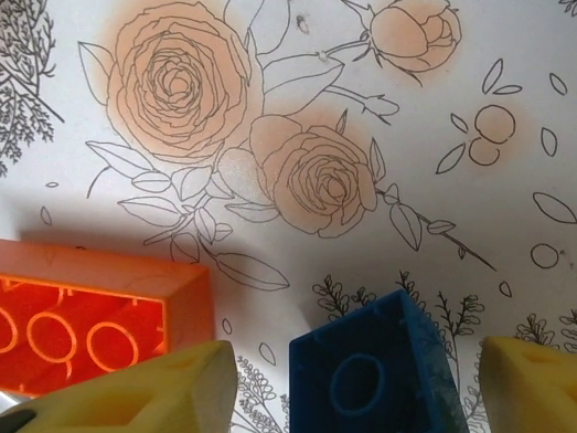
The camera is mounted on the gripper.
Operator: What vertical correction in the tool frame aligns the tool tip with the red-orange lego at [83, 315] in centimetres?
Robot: up 0.4
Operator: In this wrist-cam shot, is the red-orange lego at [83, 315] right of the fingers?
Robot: No.
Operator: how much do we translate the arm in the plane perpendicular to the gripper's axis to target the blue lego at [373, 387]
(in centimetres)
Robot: right 0.3, then down 0.2
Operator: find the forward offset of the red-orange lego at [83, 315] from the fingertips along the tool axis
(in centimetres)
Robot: 0.9
